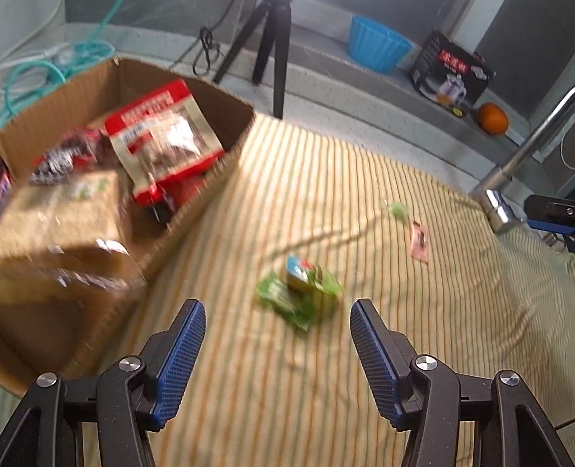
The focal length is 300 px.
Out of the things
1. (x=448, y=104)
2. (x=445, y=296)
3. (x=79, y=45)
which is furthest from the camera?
(x=448, y=104)

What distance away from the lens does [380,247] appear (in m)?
0.279

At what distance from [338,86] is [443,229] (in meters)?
0.277

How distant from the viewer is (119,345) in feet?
0.529

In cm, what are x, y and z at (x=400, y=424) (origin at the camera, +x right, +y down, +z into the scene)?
(3.0, 5.0, 6.3)

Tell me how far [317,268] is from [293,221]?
54mm

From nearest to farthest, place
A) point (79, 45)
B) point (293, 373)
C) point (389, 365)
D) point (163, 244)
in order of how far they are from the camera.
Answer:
point (389, 365)
point (163, 244)
point (293, 373)
point (79, 45)

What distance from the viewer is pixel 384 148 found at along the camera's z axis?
45.7 centimetres

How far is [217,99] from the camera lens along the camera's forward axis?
0.238m

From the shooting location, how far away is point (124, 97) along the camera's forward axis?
260 mm

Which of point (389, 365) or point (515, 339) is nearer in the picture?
point (389, 365)

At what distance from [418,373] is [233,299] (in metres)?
0.156

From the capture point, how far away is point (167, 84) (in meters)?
0.240

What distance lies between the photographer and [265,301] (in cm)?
21.5

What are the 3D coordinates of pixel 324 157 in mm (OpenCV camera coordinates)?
(43, -87, 333)

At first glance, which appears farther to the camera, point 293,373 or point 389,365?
point 293,373

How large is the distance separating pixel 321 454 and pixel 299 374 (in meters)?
0.061

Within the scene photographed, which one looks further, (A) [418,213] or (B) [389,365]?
(A) [418,213]

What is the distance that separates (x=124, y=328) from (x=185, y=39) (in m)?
0.452

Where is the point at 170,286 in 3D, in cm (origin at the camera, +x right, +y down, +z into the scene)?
(-8.2, 3.7, 19.6)

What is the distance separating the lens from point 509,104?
54.5 cm

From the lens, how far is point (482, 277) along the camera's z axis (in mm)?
311

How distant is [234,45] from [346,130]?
0.215 metres
